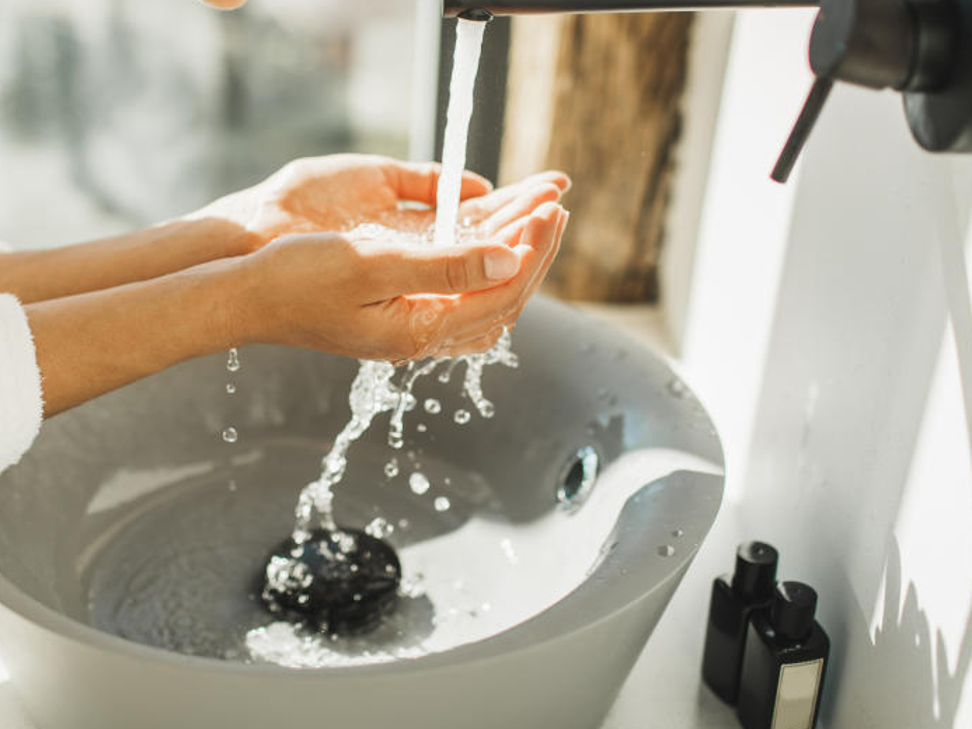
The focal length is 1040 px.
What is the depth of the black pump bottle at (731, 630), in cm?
71.0
